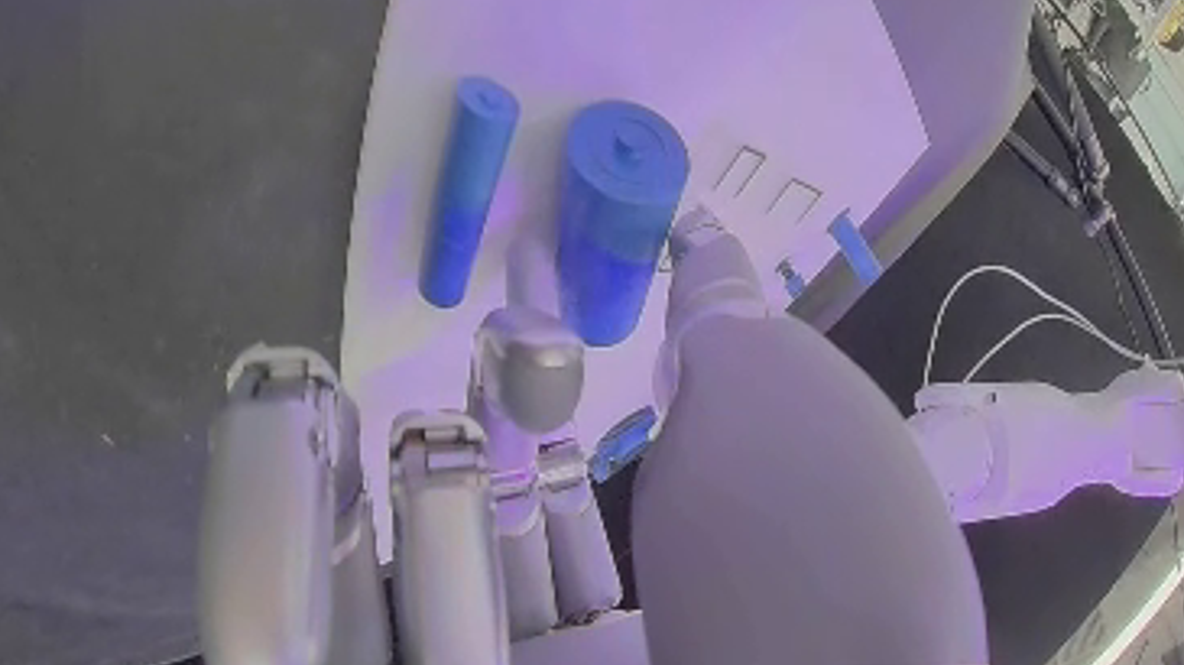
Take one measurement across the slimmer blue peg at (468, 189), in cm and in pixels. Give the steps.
Actual span ≈ 4.9 cm
Edges: (443, 308), (491, 82)
Apparent span = √((491 - 443)² + (308 - 82)²) = 231 px
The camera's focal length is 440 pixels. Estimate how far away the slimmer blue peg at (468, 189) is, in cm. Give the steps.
Depth = focal length × actual span / apparent span = 440 × 4.9 / 231 = 9.3 cm
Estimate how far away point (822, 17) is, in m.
0.128
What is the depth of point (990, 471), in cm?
31.3
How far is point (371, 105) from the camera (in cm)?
7.5
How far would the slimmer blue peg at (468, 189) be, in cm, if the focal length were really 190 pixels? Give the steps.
Depth = focal length × actual span / apparent span = 190 × 4.9 / 231 = 4.0 cm
